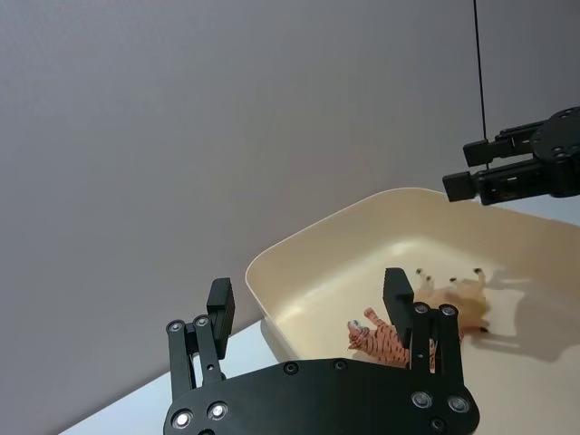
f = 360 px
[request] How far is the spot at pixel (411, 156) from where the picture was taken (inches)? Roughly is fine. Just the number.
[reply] 18
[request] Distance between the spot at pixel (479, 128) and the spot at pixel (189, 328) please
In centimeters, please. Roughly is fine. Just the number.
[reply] 51
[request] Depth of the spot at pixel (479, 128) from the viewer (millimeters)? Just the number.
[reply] 513
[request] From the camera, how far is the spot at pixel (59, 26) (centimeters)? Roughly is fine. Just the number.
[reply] 27
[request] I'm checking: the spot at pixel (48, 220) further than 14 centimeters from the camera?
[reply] Yep.
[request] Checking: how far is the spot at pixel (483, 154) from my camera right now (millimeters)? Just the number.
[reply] 293
